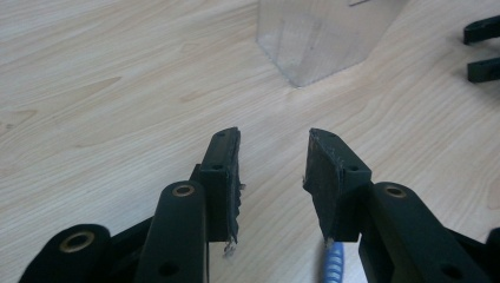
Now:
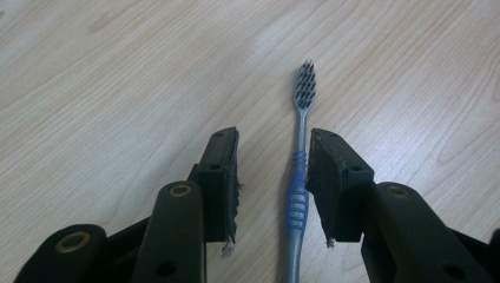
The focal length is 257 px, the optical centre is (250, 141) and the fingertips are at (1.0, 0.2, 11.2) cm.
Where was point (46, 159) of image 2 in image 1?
[122, 190]
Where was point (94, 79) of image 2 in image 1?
[177, 135]
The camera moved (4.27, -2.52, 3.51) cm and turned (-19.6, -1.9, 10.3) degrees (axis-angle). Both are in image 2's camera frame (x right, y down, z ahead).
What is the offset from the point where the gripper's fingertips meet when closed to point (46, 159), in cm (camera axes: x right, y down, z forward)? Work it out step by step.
Same point in image 1: (122, 190)
Lens distortion: small
With the camera's turn undone = (122, 190) rotated by (19.6, 1.9, -10.3) degrees = (138, 122)
Shift in x = 138 - 46 = 92 px
Pixels from centre = 138 - 250 = -112 px
Depth = (focal length * move right - pixels from centre * move ahead) / shift = (257 * 4.27 - (-112) * 3.51) / 92 = (1097.39 - (-393.12)) / 92 = 1490.51 / 92 = 16.2 cm
Right of the camera: about -13.0 cm
Down from the camera: about 1.2 cm
From the fingertips = (right, down, depth) - fingertips = (-13.0, 1.2, 16.2) - (1.0, 0.2, 11.2) = (-14.0, 1.0, 5.0) cm
Is that point where the fingertips would close? no
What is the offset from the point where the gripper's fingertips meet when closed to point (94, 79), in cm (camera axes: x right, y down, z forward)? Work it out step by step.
Same point in image 1: (177, 135)
Lens distortion: small
With the camera's turn undone = (177, 135) rotated by (19.6, 1.9, -10.3) degrees = (174, 57)
Shift in x = 174 - 94 = 80 px
Pixels from centre = 174 - 250 = -76 px
Depth = (focal length * move right - pixels from centre * move ahead) / shift = (257 * 4.27 - (-76) * 3.51) / 80 = (1097.39 - (-266.76)) / 80 = 1364.15 / 80 = 17.1 cm
Right of the camera = (x - centre x) * depth / focal length = (94 - 250) * 17.1 / 257 = -10.4 cm
Down from the camera = (y - centre y) * depth / focal length = (79 - 141) * 17.1 / 257 = -4.1 cm
From the fingertips = (right, down, depth) - fingertips = (-10.4, -4.1, 17.1) - (1.0, 0.2, 11.2) = (-11.4, -4.3, 5.9) cm
Is that point where the fingertips would close? no
